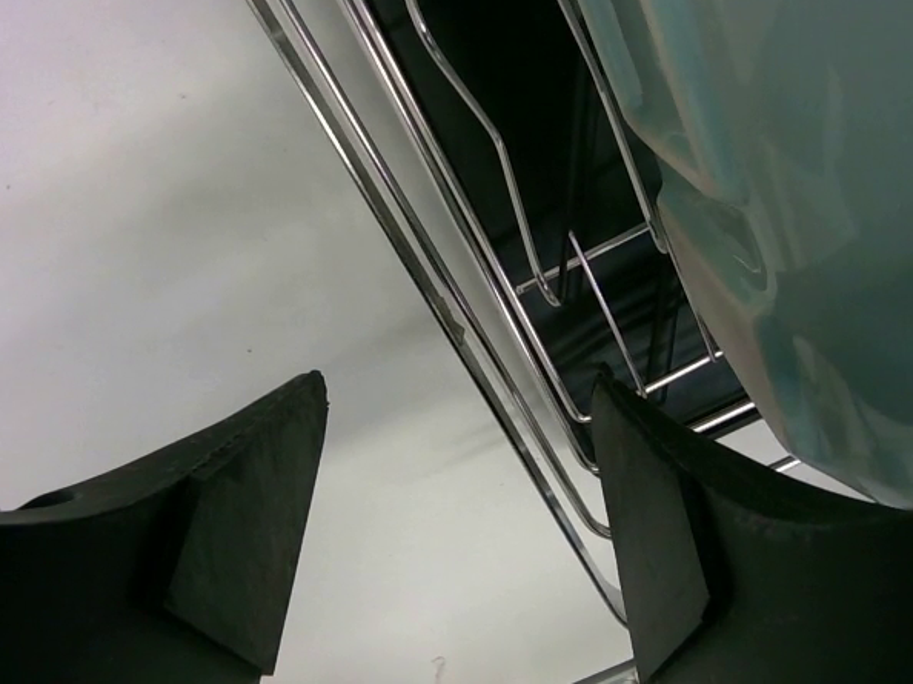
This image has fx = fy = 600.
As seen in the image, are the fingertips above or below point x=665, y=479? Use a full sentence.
The fingertips appear above point x=665, y=479 in the image.
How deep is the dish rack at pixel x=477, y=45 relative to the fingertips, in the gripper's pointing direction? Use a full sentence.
Along the gripper's pointing direction, the dish rack at pixel x=477, y=45 lies ahead of the fingertips by 11.5 cm.
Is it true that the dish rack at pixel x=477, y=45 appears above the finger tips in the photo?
Yes.
